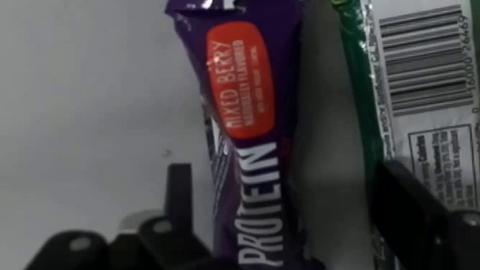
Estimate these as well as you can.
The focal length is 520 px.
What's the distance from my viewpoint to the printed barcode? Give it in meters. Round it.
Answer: 0.17 metres.
